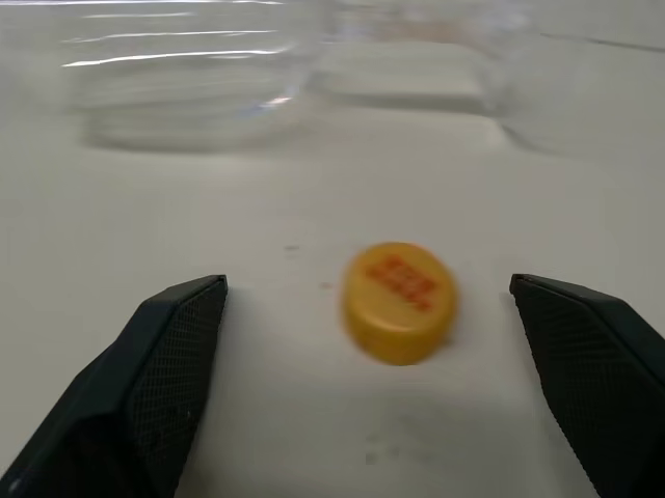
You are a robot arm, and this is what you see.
1. the yellow cap @ (400, 300) how wide
Reply in plain English.
Around 26 millimetres across.
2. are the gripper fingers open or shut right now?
The gripper fingers are open.
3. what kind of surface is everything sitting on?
a plain, pale, flat surface
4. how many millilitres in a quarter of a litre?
A quarter of a litre is 250 millilitres.
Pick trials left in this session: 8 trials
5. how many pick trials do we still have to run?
8 trials
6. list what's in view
yellow cap with red print, clear plastic items, black gripper fingers
